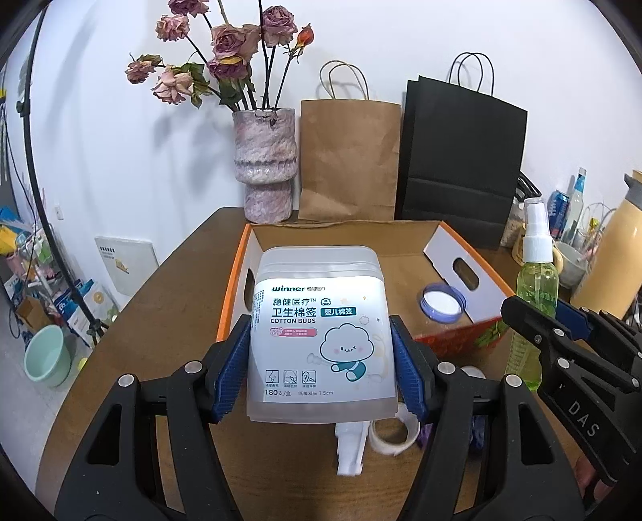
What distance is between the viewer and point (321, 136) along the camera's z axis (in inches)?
18.02

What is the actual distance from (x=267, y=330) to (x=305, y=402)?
0.109 feet

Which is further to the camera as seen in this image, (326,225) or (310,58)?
(310,58)

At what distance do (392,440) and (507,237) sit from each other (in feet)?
1.68

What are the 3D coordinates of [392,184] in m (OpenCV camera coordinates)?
(0.145, -0.139, 0.470)

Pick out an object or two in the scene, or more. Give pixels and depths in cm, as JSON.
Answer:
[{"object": "brown bag", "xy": [349, 160], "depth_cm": 46.1}, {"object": "black bag", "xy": [462, 168], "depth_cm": 39.3}, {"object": "open cardboard tray", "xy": [233, 289], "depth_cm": 23.6}, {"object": "tape roll", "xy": [391, 435], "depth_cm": 17.3}]

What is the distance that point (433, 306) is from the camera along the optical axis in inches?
12.20

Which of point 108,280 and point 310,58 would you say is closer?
point 310,58

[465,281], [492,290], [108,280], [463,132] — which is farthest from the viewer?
[108,280]

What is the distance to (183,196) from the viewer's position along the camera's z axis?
24.17 inches

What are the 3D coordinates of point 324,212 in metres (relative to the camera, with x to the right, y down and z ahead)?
(0.010, -0.087, 0.515)

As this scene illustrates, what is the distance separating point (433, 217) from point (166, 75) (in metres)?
0.55

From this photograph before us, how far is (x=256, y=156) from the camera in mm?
416

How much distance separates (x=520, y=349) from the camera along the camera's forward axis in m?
0.11

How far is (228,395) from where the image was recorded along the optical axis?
0.07 m

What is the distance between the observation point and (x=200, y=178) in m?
0.58

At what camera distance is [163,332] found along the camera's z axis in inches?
10.22

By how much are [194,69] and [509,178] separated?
663 mm
